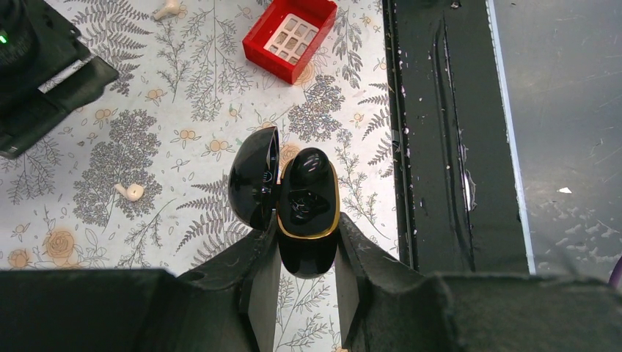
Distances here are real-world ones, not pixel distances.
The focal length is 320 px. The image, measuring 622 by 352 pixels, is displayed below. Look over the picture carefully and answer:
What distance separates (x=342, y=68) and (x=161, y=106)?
210 mm

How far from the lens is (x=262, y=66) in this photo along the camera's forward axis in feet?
1.183

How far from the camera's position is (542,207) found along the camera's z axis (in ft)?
1.138

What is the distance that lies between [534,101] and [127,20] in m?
0.493

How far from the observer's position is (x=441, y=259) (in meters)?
0.331

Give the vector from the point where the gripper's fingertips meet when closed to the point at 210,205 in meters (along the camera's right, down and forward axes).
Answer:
(-0.105, 0.009, 0.182)

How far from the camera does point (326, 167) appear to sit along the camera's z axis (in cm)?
12.6

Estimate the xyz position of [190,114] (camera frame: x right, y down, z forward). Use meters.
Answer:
(-0.136, -0.073, 0.350)

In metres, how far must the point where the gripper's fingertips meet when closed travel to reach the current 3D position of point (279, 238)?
0.037

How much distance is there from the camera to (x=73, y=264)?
31.3 cm

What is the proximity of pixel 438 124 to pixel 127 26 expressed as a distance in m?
0.382

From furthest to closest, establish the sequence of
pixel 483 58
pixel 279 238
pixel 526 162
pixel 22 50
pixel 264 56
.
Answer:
pixel 483 58 > pixel 526 162 > pixel 264 56 > pixel 22 50 > pixel 279 238

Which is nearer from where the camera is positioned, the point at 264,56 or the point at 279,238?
the point at 279,238

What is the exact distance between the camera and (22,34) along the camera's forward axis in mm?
191

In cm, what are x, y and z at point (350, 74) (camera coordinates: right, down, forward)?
(4.4, -12.3, 37.0)

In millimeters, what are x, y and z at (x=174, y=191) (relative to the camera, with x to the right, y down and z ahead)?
(-145, 12, 332)

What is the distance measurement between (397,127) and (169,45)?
28.2 cm

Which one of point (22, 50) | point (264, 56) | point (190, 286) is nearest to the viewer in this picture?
point (190, 286)

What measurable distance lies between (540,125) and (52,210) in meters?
0.547

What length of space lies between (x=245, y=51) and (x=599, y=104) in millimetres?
426

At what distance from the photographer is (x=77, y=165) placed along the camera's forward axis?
332 millimetres

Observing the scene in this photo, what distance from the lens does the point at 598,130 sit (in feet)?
1.214

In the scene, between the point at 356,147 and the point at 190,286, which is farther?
the point at 356,147

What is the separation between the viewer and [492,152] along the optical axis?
1.169 feet

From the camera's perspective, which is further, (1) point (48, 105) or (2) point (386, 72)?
(2) point (386, 72)

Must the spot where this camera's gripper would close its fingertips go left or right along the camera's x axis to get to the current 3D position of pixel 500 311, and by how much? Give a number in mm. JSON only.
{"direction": "right", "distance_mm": 21}

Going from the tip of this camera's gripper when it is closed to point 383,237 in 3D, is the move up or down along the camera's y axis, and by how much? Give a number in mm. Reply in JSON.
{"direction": "down", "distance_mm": 43}
